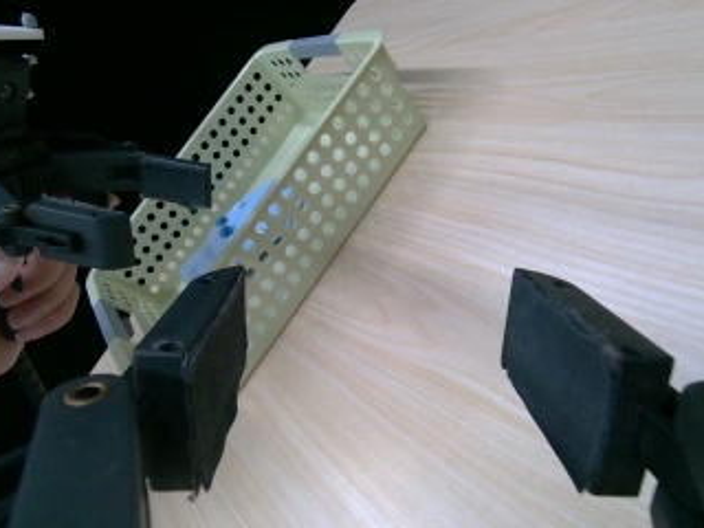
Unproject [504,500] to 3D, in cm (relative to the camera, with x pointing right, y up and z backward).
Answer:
(6.7, -10.4, -21.3)

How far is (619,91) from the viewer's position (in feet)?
0.949

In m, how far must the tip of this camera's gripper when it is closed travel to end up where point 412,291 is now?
0.198

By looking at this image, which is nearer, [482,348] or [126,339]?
[482,348]

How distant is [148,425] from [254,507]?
0.263m

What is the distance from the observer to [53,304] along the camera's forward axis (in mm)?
257

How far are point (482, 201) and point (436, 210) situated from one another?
0.109 ft

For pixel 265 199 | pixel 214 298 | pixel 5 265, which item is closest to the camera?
pixel 214 298

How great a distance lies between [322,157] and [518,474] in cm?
22.5

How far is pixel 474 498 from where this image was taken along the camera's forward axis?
0.221 m

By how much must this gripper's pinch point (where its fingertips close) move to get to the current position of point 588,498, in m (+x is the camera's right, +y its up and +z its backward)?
(0.091, -0.087, -0.082)

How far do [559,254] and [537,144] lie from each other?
0.281ft

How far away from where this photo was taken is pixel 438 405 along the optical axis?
255mm

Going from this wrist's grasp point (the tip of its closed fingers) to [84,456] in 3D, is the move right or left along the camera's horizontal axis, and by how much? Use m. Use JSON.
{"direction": "left", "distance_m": 0.033}

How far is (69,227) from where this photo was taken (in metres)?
0.180

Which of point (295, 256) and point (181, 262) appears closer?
point (295, 256)

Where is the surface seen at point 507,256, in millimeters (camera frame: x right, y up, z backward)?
(88, 4, -277)

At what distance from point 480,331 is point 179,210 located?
0.339 metres

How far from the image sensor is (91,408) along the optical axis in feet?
0.196

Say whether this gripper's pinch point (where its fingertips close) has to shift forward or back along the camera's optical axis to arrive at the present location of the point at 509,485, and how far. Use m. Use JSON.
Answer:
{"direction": "forward", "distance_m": 0.102}

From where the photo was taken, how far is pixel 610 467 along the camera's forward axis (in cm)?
7.2

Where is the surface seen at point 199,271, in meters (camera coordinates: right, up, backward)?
(-0.139, -0.007, -0.429)

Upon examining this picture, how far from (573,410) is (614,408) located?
0.034 feet

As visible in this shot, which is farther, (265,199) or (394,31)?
(394,31)

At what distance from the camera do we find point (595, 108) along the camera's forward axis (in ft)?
0.965

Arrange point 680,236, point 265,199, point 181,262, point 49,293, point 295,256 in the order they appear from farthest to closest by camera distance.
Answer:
point 181,262, point 295,256, point 265,199, point 49,293, point 680,236

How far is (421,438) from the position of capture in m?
0.251
